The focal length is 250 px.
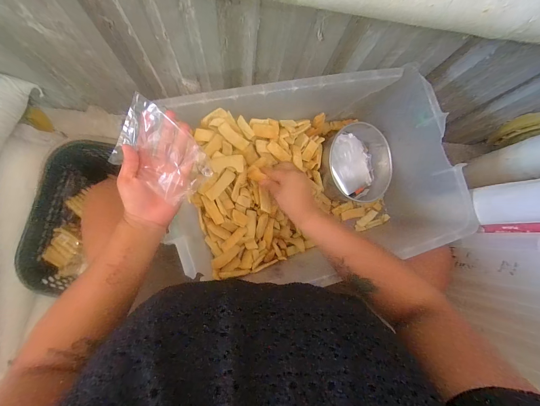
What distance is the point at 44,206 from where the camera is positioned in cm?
62.1

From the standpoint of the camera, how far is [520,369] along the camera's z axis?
391 mm

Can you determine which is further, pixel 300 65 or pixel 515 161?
pixel 515 161

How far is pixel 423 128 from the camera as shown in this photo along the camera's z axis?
0.460 meters

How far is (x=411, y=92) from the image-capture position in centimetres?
44.9

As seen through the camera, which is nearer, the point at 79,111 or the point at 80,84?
the point at 80,84

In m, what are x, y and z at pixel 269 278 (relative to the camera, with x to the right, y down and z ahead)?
(0.000, 0.123, 0.413)

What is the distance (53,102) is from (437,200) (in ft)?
3.176

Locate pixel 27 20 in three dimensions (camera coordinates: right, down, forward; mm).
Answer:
(-401, -300, 414)

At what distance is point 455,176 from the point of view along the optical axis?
43.3cm

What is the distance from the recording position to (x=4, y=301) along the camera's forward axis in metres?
0.585

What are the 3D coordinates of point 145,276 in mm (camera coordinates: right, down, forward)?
(-161, 95, 326)

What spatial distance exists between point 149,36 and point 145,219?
1.108 ft

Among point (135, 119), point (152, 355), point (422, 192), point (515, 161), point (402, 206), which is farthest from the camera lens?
point (515, 161)

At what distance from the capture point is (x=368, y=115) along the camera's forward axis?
0.555 m

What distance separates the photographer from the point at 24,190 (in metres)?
0.616

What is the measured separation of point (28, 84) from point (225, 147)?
0.580 meters

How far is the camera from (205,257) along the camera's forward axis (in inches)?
17.85

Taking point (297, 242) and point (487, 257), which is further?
point (297, 242)

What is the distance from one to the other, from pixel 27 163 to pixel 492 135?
4.109 ft

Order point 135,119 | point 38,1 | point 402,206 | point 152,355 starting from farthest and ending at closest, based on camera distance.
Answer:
point 402,206
point 38,1
point 135,119
point 152,355

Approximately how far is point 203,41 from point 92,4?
171mm

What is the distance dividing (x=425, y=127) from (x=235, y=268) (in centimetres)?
43.1
